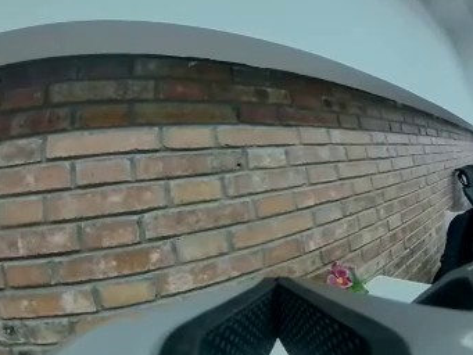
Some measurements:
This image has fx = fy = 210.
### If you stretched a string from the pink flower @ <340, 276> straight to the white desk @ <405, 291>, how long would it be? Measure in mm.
268

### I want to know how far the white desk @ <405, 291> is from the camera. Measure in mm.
531

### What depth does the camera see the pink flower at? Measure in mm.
482

